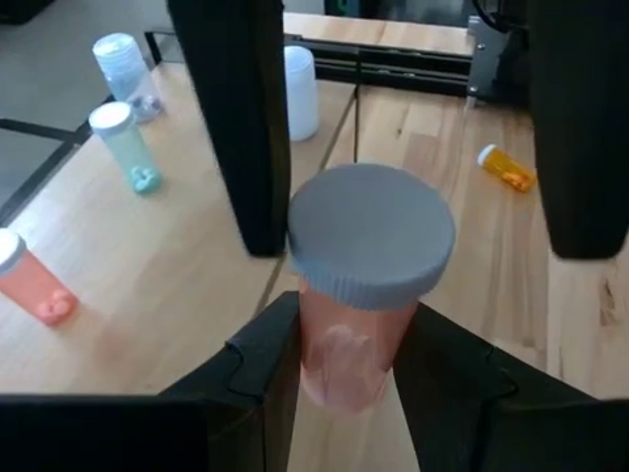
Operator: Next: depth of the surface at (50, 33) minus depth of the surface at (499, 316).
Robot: Roughly 216 cm.
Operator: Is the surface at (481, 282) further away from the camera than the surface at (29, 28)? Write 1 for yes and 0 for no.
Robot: 0
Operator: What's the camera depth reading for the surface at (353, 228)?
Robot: Roughly 7 cm.
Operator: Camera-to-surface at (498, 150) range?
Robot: Roughly 48 cm.
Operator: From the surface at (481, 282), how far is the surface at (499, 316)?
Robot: Roughly 4 cm.
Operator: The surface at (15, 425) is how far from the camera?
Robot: Roughly 3 cm.
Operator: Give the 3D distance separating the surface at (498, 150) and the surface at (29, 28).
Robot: Roughly 313 cm.
